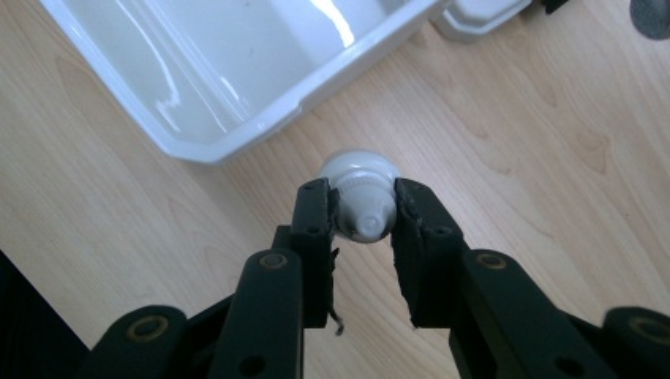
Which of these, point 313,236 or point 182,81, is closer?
point 313,236

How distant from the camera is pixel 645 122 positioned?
26.5cm

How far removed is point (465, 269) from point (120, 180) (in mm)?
262

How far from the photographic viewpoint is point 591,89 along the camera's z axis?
10.26 inches

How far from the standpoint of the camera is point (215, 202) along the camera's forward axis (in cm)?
25.7

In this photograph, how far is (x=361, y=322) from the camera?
0.270 meters

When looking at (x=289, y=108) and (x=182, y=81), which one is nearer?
(x=289, y=108)

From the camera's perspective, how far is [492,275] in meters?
0.066

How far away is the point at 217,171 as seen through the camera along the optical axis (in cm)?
25.5

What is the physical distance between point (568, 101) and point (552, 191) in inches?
2.74

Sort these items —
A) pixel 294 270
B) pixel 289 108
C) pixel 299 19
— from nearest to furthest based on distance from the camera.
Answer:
pixel 294 270 < pixel 289 108 < pixel 299 19

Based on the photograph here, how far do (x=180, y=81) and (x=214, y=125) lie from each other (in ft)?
0.127

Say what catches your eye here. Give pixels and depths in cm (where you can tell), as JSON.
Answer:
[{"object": "dark round disc", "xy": [651, 16]}, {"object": "tube", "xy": [362, 207], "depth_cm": 9.6}]

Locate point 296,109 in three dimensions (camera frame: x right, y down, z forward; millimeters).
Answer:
(-15, -30, 131)

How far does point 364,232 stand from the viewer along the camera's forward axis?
9.4 centimetres

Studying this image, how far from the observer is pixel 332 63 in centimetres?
13.0

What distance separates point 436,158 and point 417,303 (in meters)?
0.195

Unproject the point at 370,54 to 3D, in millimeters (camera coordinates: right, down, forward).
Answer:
(14, -53, 135)
